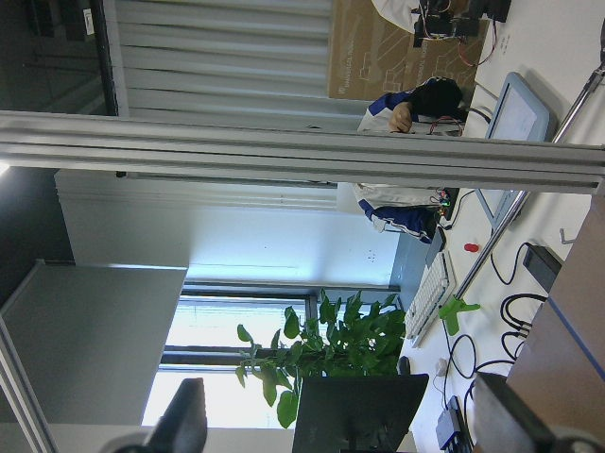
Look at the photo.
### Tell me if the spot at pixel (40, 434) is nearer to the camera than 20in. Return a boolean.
False

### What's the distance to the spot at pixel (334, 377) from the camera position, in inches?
Approx. 42.0in

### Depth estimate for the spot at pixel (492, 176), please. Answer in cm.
Approx. 56.4cm

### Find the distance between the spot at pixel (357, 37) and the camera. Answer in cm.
Approx. 277.1cm

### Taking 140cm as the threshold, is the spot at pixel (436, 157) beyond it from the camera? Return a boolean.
False

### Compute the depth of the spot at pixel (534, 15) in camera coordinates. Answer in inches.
Approx. 36.4in

